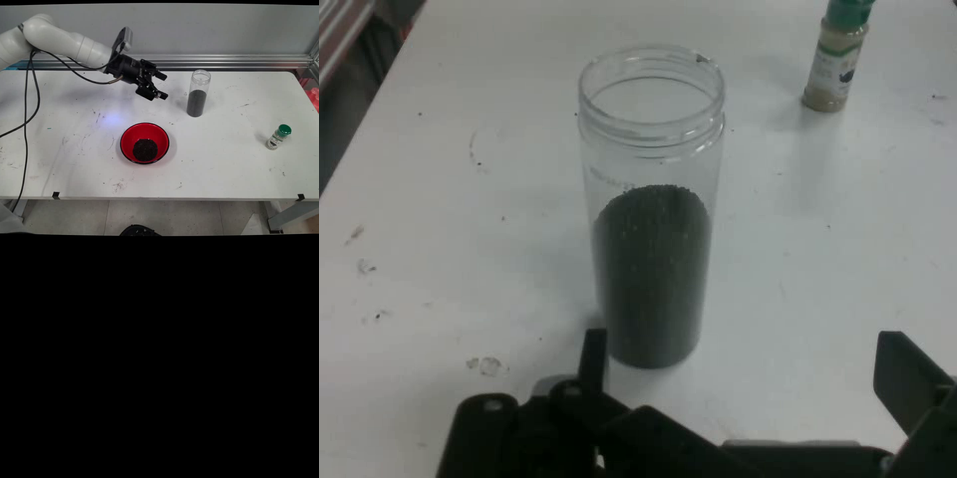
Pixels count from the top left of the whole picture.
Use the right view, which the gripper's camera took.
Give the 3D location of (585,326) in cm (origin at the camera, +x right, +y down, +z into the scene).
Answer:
(-3.3, 5.6, 38.3)

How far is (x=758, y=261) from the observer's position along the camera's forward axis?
0.419 m

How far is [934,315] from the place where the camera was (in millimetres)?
386

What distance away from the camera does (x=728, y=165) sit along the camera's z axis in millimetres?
492

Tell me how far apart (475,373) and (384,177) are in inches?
8.24

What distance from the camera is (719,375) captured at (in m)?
0.357

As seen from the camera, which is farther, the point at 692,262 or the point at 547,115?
the point at 547,115

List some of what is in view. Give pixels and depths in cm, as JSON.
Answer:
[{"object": "green-capped bottle", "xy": [839, 53], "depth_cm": 49.9}]

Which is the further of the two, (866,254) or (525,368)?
(866,254)

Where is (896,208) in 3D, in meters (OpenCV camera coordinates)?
(0.193, -0.023, 0.454)

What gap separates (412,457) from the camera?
0.325 meters

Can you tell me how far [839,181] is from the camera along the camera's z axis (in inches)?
18.72

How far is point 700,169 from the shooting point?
0.845 feet

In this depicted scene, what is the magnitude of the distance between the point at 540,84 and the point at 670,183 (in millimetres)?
363

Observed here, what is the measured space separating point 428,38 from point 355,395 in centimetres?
42.0

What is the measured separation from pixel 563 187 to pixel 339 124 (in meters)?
0.597

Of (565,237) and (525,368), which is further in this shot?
(565,237)

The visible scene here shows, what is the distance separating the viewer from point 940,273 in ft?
1.345
